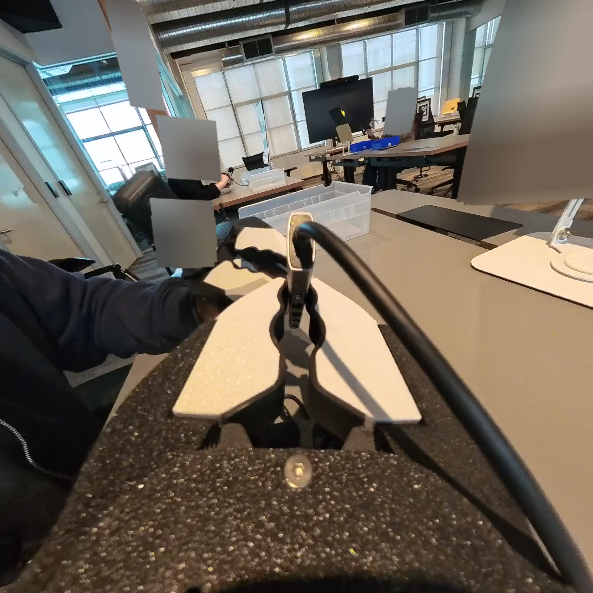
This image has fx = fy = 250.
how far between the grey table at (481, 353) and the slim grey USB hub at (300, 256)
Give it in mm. 251 mm
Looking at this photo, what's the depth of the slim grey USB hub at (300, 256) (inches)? 3.5 in
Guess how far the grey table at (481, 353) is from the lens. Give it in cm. 24.7 cm
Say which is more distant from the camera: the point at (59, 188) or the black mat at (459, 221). The point at (59, 188)
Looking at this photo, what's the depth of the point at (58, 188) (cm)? 259.2 cm
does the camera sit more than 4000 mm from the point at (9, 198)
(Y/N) N
